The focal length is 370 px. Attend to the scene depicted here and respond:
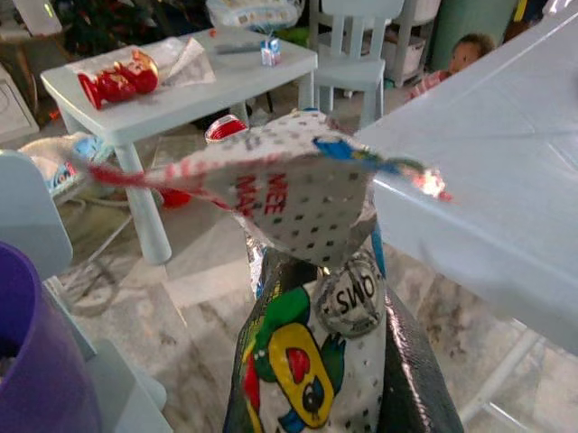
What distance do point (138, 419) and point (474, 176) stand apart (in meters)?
0.592

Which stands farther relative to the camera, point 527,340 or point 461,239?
point 527,340

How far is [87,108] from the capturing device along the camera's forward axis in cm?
94.5

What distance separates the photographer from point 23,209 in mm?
496

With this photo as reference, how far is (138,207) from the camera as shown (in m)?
1.021

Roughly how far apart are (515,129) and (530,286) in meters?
0.146

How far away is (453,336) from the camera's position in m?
0.977

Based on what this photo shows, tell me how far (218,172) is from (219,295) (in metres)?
1.065

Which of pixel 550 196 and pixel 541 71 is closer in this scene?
pixel 550 196

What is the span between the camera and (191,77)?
1.083 meters

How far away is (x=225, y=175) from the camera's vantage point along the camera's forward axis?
2.66 inches

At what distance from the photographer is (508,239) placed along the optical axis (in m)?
0.184

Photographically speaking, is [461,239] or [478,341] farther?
[478,341]

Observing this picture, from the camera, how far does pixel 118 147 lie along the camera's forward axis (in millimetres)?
903

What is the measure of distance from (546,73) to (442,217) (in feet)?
0.903

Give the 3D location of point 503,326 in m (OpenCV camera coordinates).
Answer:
(0.585, 0.310, 0.999)

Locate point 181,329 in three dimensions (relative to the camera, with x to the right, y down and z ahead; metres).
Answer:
(-0.301, 0.319, 1.002)

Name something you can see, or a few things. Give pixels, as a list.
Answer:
- colourful snack wrapper [298, 198]
